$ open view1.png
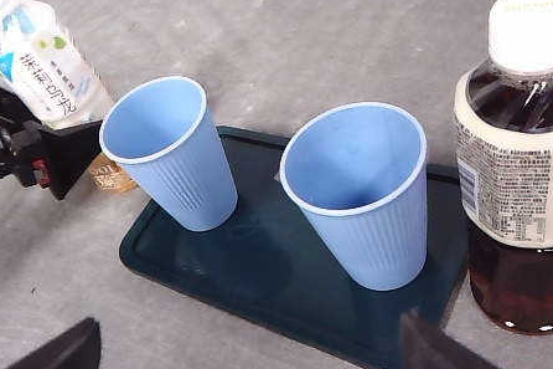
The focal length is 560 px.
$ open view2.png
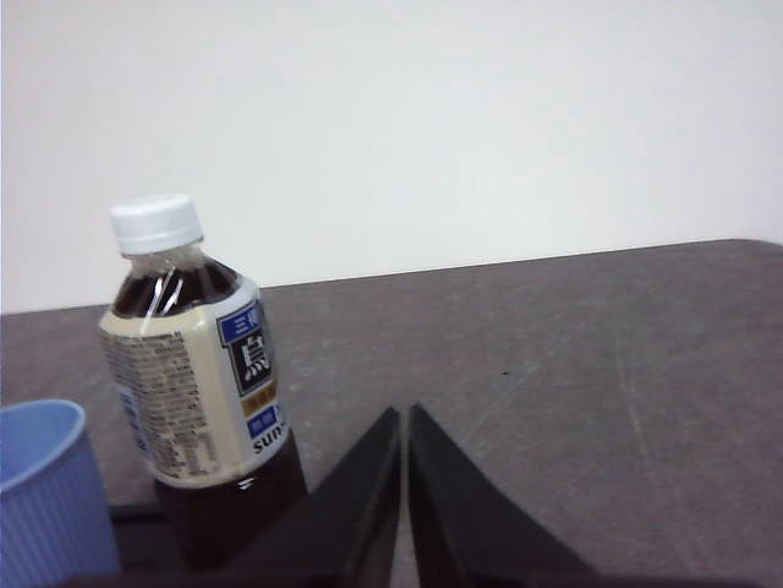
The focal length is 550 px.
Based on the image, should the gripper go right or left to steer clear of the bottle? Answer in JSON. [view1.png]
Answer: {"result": "left"}
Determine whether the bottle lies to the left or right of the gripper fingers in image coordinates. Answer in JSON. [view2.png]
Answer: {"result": "left"}
